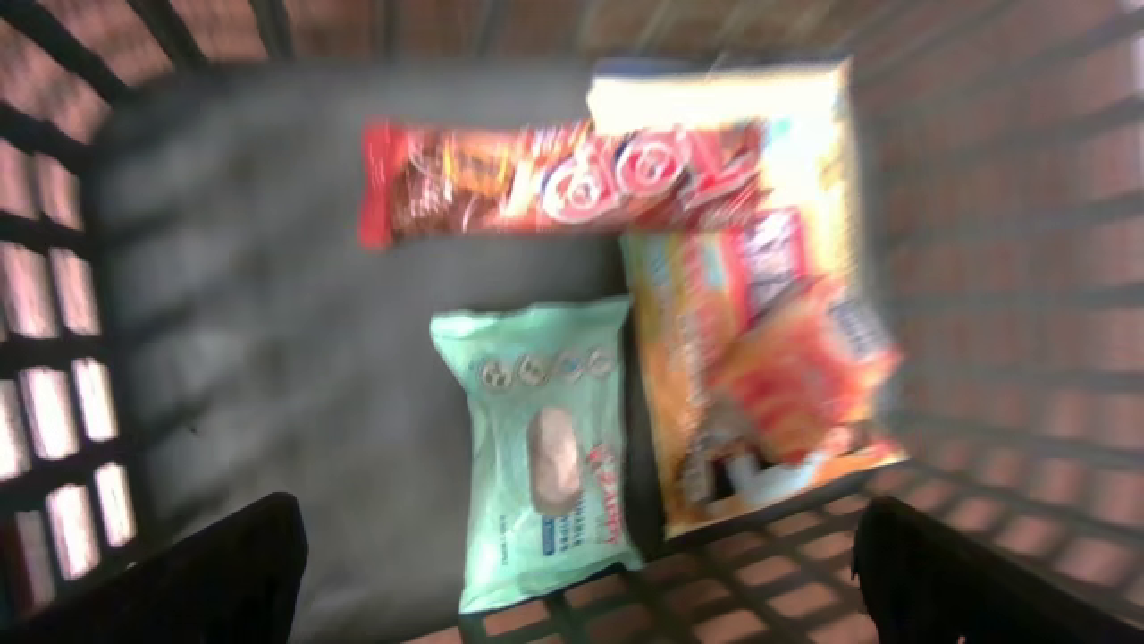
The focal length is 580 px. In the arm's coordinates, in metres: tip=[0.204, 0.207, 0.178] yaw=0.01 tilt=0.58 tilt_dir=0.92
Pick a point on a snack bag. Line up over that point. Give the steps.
Snack bag: at (533, 364)
Where the gripper would land: (433, 400)
Offset right in the image ~ 0.037 m
Offset up in the image ~ 0.016 m
Image right, in the arm's axes = (cos(yaw), sin(yaw)) = (cos(0.01), sin(0.01)) = (1.000, 0.010)
Image up, in the arm's axes = (-sin(yaw), cos(yaw)) = (-0.010, 1.000)
Move = offset right * image right + offset up * image up = 0.037 * (1.000, 0.010) + 0.016 * (-0.010, 1.000) = (0.037, 0.016) m
New position = tip + move = (0.204, 0.207) + (0.037, 0.016) = (0.241, 0.223) m
Length of the move = sqrt(0.037**2 + 0.016**2) = 0.040 m
Lined up before moving (within 0.02 m)? 0.040 >= 0.02, so no
